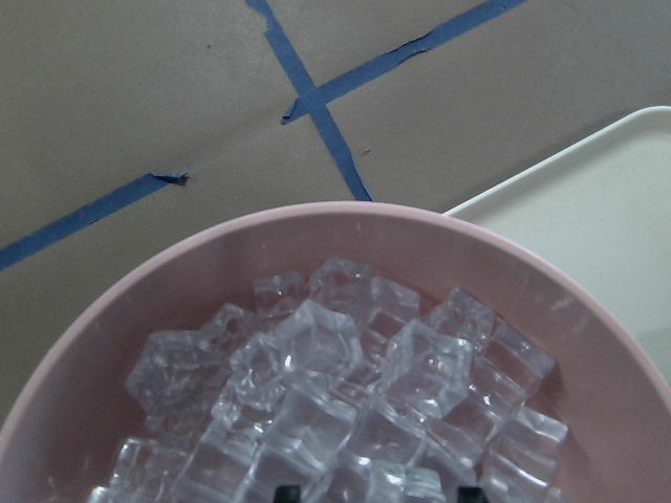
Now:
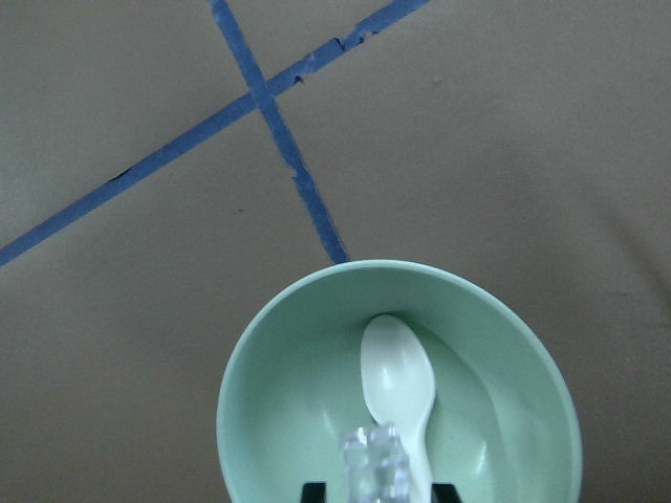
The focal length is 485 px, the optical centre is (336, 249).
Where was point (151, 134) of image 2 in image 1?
out of view
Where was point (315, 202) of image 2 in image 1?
out of view
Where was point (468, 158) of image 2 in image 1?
out of view
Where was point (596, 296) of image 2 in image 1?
out of view
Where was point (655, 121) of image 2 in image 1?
out of view
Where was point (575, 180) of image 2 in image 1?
out of view
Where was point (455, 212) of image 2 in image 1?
out of view
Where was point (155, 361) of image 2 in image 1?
out of view
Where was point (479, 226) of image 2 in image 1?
out of view
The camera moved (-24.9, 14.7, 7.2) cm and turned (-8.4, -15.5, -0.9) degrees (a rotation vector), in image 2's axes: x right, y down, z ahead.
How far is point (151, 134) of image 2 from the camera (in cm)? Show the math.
Same point in image 1: out of view, so can't triangulate
Depth ≈ 27.0 cm
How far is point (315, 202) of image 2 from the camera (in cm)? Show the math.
Same point in image 1: out of view, so can't triangulate
Depth ≈ 24.5 cm
